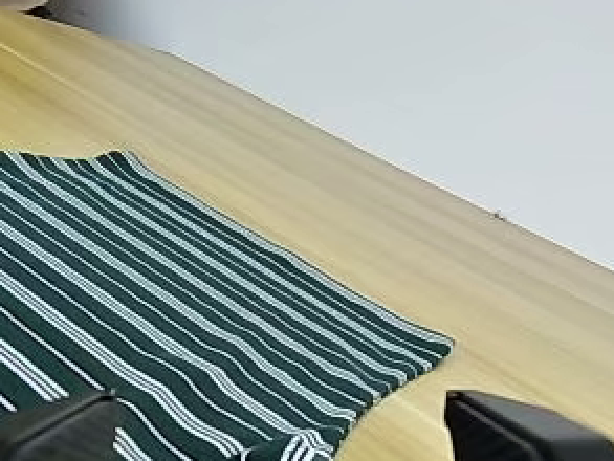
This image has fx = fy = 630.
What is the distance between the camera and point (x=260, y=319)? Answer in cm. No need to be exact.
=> Approximately 35 centimetres.
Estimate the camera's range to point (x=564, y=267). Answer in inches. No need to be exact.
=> Its depth is about 28 inches.
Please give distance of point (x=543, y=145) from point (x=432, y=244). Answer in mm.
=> It comes to 315 millimetres.
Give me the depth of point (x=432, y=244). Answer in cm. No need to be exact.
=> Roughly 60 centimetres.
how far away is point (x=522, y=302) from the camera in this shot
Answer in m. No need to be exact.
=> 0.53 metres.
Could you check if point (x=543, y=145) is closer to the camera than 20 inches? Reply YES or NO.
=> NO.
